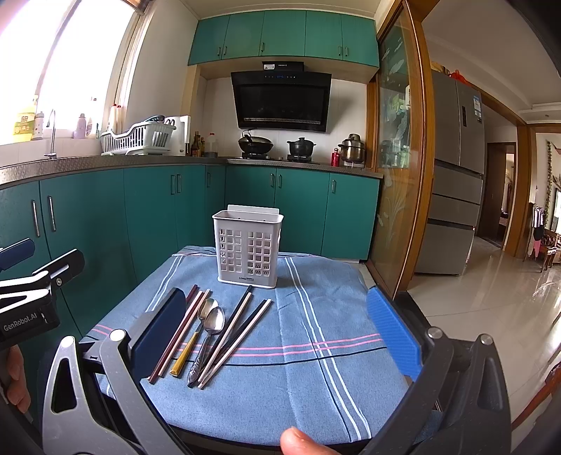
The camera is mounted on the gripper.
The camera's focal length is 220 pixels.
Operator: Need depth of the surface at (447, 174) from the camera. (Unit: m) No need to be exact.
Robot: Approx. 1.33 metres.
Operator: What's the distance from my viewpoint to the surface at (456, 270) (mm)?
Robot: Approx. 1511 millimetres.
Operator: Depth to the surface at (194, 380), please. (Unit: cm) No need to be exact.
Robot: Approx. 22 centimetres.
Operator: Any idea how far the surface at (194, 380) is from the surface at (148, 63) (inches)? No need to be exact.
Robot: Approx. 75 inches.
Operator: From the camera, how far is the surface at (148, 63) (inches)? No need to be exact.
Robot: Approx. 42 inches.
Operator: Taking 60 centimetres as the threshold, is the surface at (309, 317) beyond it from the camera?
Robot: No.
